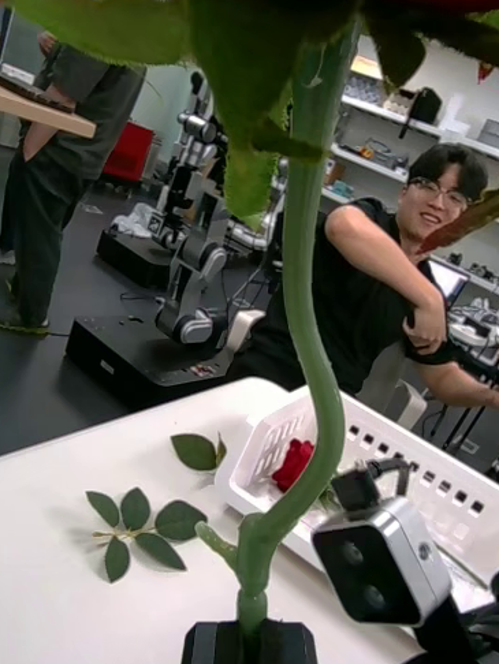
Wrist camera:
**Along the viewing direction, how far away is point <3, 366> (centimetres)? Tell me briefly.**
It's 212 cm away.

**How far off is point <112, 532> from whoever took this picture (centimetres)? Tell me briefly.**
It's 52 cm away.

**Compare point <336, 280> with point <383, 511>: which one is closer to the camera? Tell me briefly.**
Pretty sure it's point <383, 511>.

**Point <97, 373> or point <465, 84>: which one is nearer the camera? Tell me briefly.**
Point <97, 373> is closest.

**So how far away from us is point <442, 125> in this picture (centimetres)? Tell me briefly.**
Somewhere near 537 cm.

